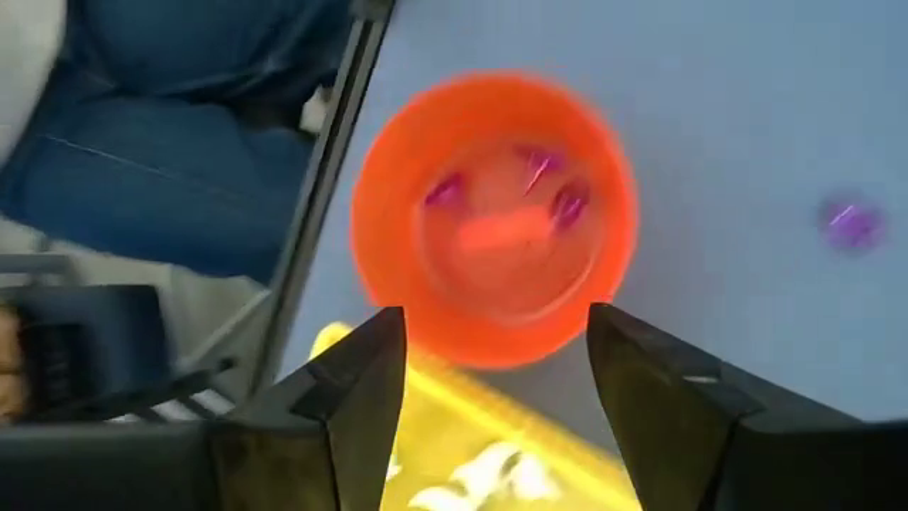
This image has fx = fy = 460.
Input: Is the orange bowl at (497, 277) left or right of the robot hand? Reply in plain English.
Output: The lateral correction needed for the orange bowl at (497, 277) is to the right.
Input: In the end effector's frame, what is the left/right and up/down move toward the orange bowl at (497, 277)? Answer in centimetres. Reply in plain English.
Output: The in-plane displacement from the gripper axis to the orange bowl at (497, 277) amounts to 1.1 cm right and 3.4 cm down.
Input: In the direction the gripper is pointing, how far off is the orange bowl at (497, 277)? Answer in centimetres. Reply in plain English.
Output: In the pointing direction, the distance still to close between the jaws and the orange bowl at (497, 277) is 11.1 cm.
